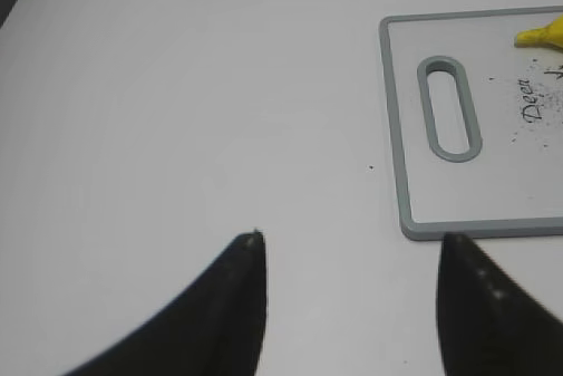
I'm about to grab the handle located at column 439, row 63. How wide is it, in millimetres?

Around 41 mm, I'd say.

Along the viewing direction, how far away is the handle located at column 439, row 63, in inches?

18.5 in.

